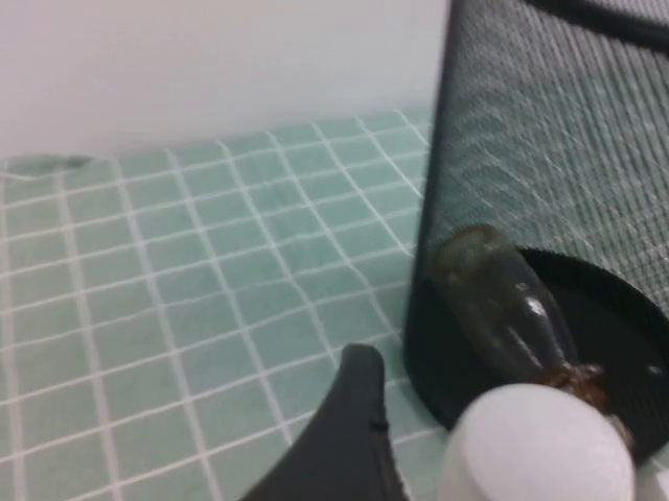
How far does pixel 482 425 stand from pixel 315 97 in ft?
1.65

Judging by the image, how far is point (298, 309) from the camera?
45.1cm

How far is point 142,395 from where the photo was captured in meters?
0.40

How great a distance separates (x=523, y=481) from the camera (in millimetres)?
140

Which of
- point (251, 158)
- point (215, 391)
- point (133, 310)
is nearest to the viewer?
point (215, 391)

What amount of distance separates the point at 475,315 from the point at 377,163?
230mm

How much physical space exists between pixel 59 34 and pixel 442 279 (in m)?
0.34

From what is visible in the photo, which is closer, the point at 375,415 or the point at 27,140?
the point at 375,415

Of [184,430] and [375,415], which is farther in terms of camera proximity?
[184,430]

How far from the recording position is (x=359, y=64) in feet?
2.00

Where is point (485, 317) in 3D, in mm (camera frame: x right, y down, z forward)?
(97, 37, 397)

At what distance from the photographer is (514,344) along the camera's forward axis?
0.38m

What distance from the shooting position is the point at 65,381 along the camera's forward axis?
0.40 m

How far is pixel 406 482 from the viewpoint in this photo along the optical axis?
0.35m

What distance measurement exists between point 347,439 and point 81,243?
465 mm

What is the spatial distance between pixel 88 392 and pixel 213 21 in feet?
1.02

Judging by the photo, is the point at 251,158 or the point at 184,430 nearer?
the point at 184,430

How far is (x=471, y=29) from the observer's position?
257 mm

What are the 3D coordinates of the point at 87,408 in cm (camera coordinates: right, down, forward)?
(-14.8, 9.1, 38.7)

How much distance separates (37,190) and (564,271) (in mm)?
436

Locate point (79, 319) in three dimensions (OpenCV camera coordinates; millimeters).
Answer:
(-173, 42, 439)

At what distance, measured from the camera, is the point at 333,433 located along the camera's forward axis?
0.08 meters

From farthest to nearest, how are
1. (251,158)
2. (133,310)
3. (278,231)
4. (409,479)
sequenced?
(251,158), (278,231), (133,310), (409,479)
